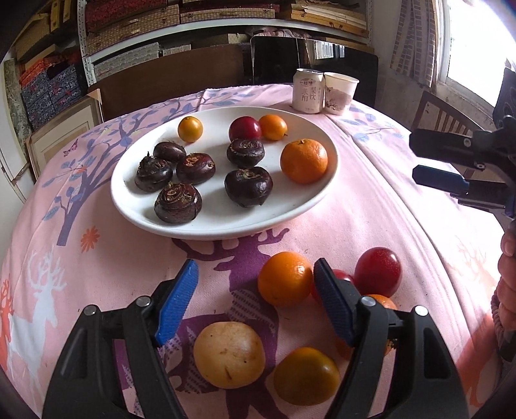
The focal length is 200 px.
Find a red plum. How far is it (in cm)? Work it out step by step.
Pixel: (245, 129)
Opposite edges: (229, 129), (260, 127)
Span in the image = √((260 − 229)² + (129 − 127)²) = 31 px
True span ≈ 3.7 cm
Depth = focal length × true span / span in the image = 200 × 3.7 / 31 = 23.9 cm
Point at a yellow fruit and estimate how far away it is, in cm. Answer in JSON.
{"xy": [230, 354], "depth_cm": 8.0}
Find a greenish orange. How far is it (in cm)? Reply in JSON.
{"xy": [306, 375], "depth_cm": 6.9}
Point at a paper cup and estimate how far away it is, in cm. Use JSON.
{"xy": [340, 92], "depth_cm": 31.1}
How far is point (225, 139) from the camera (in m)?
0.266
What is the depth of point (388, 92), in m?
1.032
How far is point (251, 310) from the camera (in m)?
0.124
